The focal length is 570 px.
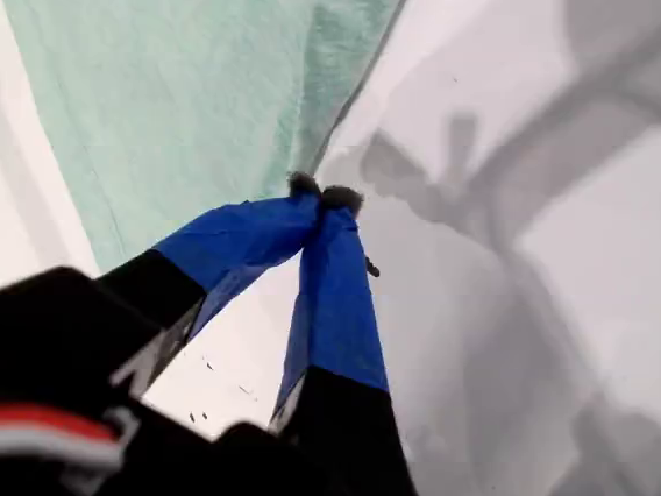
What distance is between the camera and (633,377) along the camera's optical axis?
0.526 feet

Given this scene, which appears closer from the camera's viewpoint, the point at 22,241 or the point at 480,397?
the point at 480,397

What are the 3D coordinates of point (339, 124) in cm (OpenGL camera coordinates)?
(0.3, 4.5, -20.6)

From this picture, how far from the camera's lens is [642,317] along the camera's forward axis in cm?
15.7

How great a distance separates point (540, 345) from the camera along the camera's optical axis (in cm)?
17.4

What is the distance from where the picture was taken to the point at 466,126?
0.178 meters

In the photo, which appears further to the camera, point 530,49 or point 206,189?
point 206,189

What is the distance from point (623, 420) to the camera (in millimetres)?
164

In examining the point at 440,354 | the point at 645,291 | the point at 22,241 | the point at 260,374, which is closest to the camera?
the point at 645,291

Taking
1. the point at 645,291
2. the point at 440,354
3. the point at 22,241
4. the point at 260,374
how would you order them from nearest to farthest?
the point at 645,291 → the point at 440,354 → the point at 260,374 → the point at 22,241

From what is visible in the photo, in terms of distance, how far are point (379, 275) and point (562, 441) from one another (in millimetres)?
77

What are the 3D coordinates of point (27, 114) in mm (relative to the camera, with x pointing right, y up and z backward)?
(-196, 86, -368)

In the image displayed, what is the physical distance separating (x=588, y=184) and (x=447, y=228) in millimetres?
43

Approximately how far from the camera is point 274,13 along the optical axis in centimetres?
21.4

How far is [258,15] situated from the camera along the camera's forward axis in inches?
8.63

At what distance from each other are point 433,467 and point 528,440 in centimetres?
3.9

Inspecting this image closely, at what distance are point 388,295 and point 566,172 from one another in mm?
72

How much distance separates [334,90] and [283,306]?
0.090 meters

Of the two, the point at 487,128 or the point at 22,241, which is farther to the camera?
the point at 22,241

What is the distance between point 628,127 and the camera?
0.152 m

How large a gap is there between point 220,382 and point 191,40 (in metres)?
0.157

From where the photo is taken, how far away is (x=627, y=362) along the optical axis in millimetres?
161

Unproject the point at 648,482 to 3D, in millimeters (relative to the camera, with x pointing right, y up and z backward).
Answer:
(88, -65, -162)
